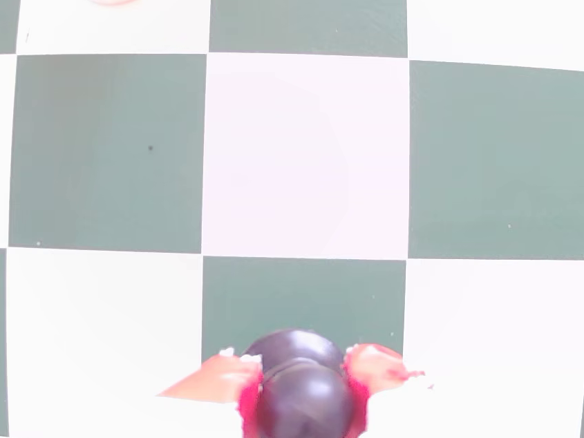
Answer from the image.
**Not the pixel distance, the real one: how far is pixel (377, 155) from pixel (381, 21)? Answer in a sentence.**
That's roughly 2.5cm.

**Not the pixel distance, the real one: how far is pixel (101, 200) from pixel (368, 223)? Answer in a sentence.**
That's roughly 4.8cm.

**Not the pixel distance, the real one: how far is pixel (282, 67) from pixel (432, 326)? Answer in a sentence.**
That's roughly 5.5cm.

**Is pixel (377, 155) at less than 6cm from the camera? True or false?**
false

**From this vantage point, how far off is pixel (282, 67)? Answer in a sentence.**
The camera is 15.3cm from pixel (282, 67).

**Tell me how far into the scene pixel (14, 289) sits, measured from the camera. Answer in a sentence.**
The depth is 15.1cm.

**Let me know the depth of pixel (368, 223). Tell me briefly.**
Estimated at 15.3cm.

